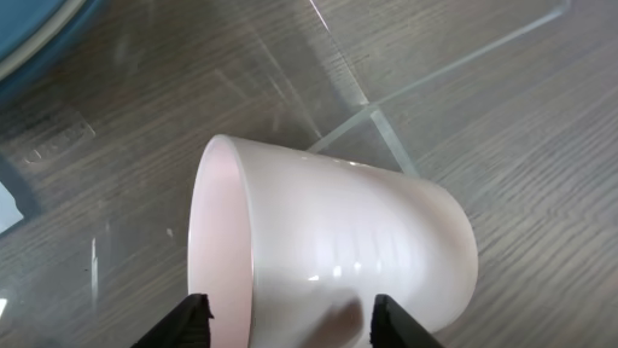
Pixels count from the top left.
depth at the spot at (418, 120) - 197mm
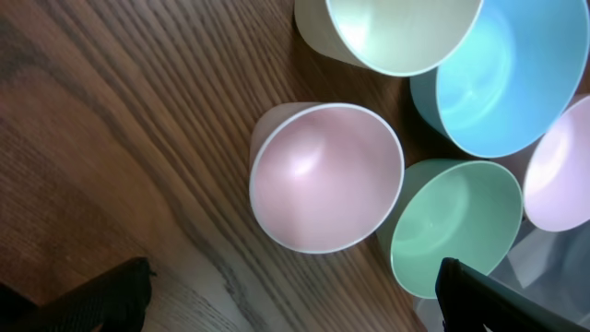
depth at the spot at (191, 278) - 234mm
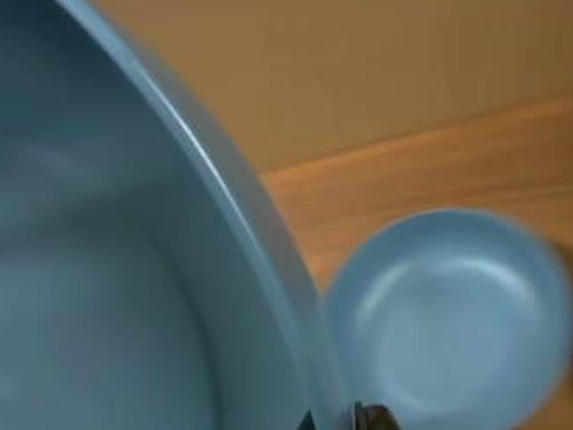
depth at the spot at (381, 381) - 456mm
